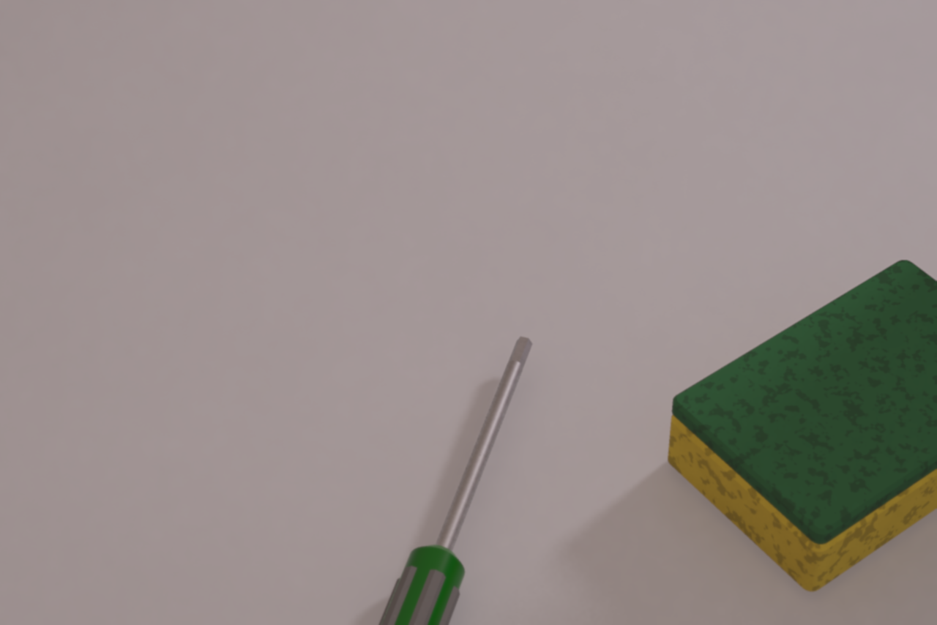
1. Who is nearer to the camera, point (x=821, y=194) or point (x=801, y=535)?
Point (x=801, y=535).
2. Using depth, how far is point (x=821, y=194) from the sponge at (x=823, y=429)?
12 cm.
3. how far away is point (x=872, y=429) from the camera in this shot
48 cm.
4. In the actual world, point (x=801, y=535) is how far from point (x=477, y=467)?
9 cm.
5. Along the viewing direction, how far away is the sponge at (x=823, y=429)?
48 cm.
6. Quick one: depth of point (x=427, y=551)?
47 cm.
